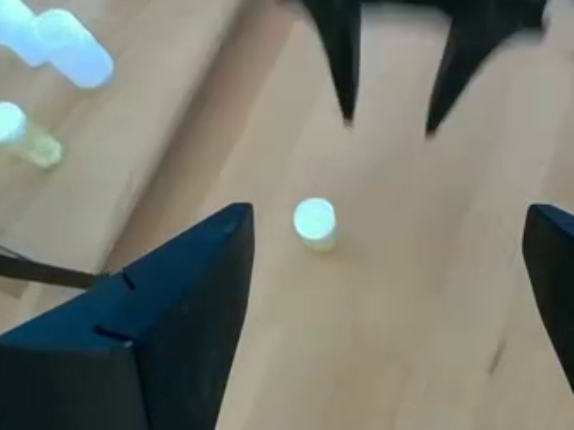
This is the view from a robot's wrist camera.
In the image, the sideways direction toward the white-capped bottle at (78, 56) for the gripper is left.
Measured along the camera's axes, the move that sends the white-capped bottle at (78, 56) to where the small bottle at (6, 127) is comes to 2.6 cm left, 5.1 cm down and 4.4 cm back.
